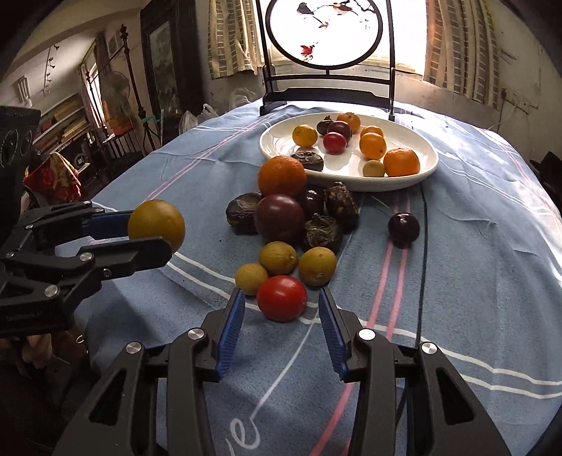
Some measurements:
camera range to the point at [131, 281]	6 in.
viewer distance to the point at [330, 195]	7 in.
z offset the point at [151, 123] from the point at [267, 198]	55 in.
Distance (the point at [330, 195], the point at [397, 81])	46 in.
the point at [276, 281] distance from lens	5 in.
